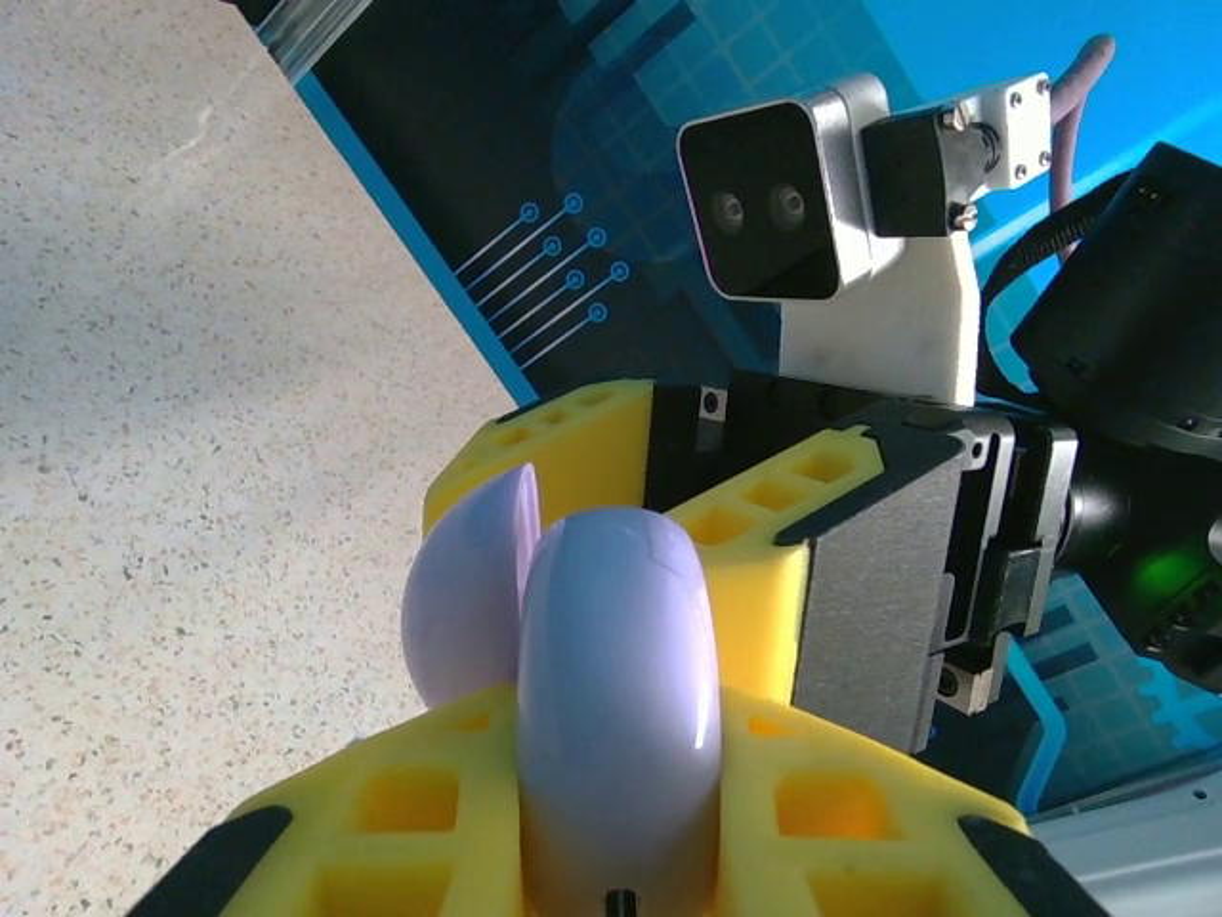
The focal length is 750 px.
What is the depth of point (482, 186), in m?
0.686
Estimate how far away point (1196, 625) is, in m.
0.202
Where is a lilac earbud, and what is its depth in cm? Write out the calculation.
Location: (617, 673)
Edge pixels: (520, 712), (718, 712)
Span in pixels = 718 - 520 = 198 px
Physical span ≈ 1.8 cm
Depth = focal length * physical span / span in pixels = 750 * 1.8 / 198 = 6.8 cm
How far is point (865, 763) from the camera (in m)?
0.070
